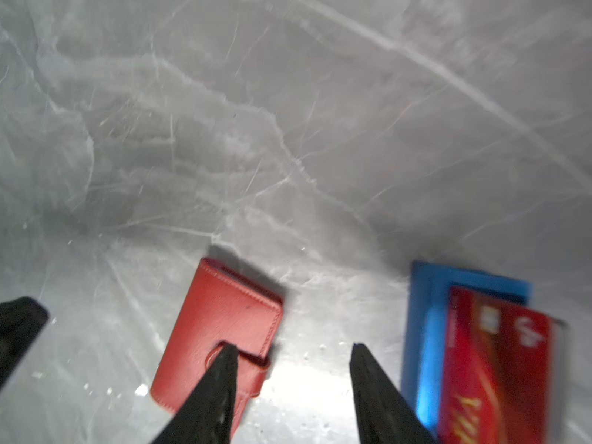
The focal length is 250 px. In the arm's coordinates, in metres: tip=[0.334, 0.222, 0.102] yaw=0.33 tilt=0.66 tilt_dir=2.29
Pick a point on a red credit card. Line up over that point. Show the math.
Red credit card: at (503, 367)
Where the gripper would land: (322, 309)
Offset right in the image ≈ 0.088 m
Offset up in the image ≈ -0.010 m
Image right, in the arm's axes = (cos(yaw), sin(yaw)) = (cos(0.33), sin(0.33)) = (0.946, 0.324)
Image up, in the arm's axes = (-sin(yaw), cos(yaw)) = (-0.324, 0.946)
Move = offset right * image right + offset up * image up = 0.088 * (0.946, 0.324) + (-0.010) * (-0.324, 0.946) = (0.086, 0.019) m
Goal = tip + move = (0.334, 0.222) + (0.086, 0.019) = (0.420, 0.241) m
Distance to move = sqrt(0.086^2 + 0.019^2) = 0.088 m
Lined up to begin with (within 0.02 m)? 0.088 >= 0.02, so no
